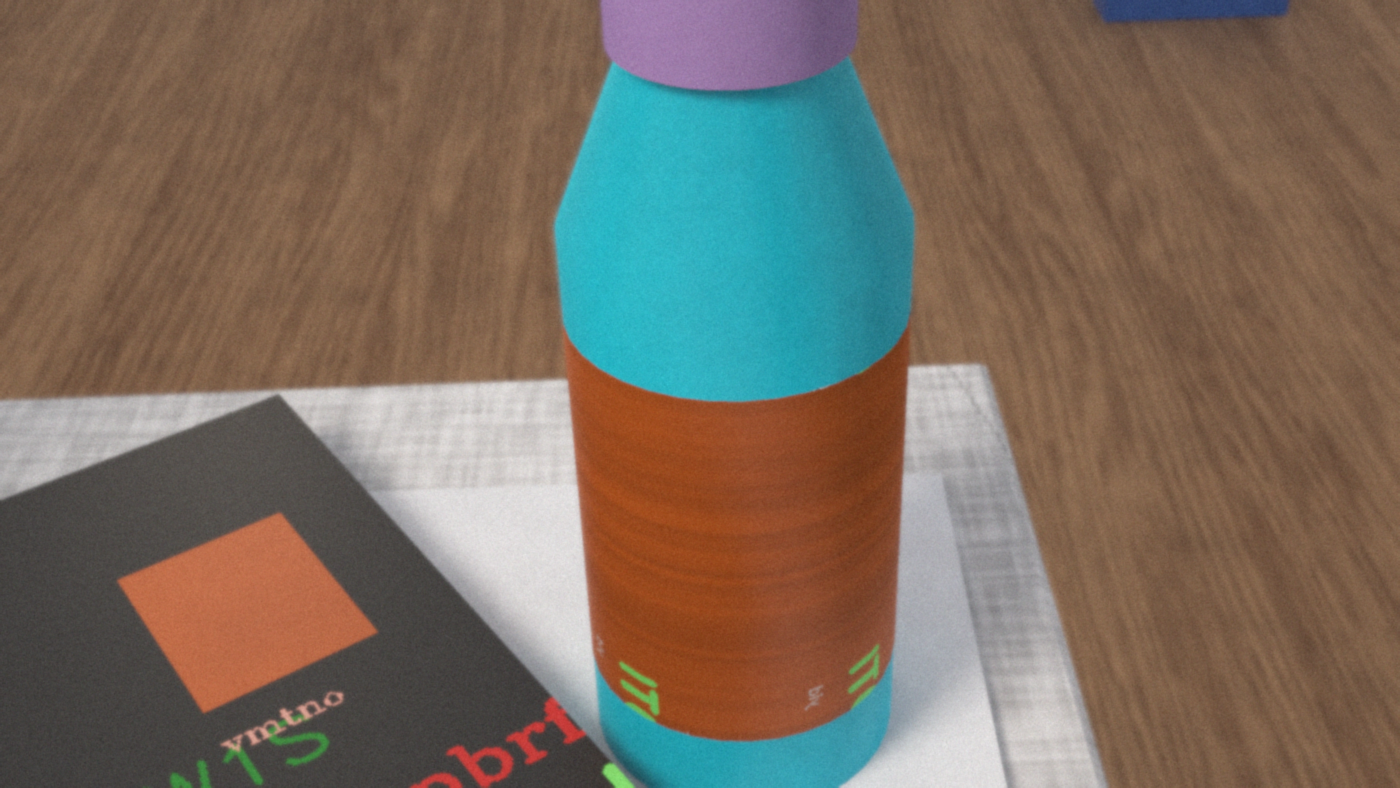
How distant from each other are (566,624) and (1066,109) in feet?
6.52

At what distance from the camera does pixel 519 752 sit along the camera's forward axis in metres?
0.24

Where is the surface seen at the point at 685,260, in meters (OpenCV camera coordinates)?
(-0.002, -0.015, 0.193)

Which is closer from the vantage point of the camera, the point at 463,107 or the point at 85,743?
the point at 85,743

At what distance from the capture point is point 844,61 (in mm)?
196

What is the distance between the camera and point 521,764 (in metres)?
0.23

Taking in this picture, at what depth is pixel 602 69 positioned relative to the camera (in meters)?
2.30

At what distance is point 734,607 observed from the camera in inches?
8.65

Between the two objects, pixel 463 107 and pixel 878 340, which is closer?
pixel 878 340

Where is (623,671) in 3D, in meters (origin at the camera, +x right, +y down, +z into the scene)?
(-0.011, 0.039, 0.237)

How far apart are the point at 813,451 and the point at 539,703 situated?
0.07 meters

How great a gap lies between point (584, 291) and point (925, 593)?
0.10 metres

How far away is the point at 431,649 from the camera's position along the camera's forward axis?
25.5 cm

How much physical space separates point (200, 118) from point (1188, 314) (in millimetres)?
1291

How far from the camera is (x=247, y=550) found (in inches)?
10.84

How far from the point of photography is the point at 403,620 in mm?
260

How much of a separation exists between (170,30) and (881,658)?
2.43m

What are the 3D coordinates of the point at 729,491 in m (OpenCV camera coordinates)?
(0.004, 0.012, 0.209)

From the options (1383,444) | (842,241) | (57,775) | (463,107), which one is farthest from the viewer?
(463,107)

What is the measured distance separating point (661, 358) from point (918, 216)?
5.809 feet

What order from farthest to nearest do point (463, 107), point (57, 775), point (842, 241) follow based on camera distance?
1. point (463, 107)
2. point (57, 775)
3. point (842, 241)

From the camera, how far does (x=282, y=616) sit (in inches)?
10.31
